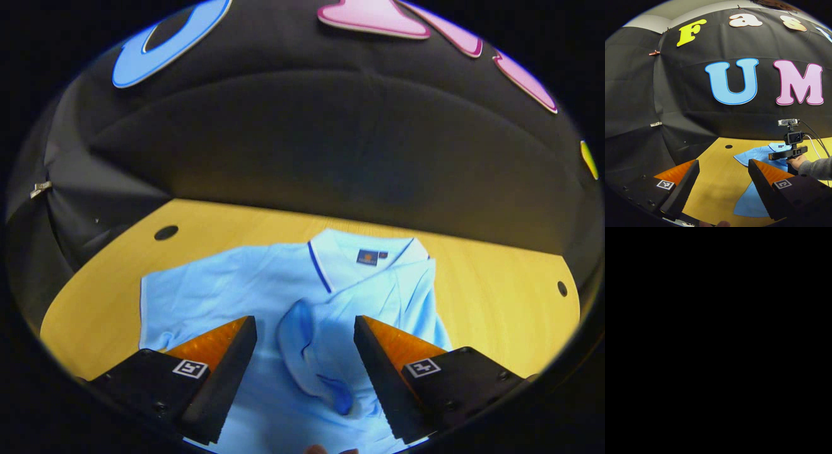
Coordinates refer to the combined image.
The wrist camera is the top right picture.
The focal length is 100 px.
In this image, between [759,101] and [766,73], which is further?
[759,101]

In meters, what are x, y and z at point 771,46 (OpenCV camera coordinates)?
(0.310, -0.464, 0.412)

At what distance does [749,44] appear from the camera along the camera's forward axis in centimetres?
45.4

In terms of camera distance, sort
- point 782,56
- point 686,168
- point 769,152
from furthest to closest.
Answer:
point 769,152
point 782,56
point 686,168

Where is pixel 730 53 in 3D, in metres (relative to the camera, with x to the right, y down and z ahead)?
(0.065, -0.419, 0.516)

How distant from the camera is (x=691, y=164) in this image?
0.425 ft

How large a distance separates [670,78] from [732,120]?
1.982ft

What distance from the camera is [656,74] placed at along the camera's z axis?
2.046ft

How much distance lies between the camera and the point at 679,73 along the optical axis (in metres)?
0.667

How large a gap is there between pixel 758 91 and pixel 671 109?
0.645 m

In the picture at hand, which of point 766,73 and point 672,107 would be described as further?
point 672,107

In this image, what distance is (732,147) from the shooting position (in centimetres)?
68.7

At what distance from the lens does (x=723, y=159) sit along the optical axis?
551 mm

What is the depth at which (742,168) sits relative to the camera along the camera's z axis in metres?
0.448

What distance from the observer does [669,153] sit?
2.360 feet

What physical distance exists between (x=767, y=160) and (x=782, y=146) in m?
0.201

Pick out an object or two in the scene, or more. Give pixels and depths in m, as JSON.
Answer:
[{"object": "table", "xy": [717, 176], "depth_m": 0.407}, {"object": "shirt", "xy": [755, 154], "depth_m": 0.562}]

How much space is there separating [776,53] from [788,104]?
362 millimetres
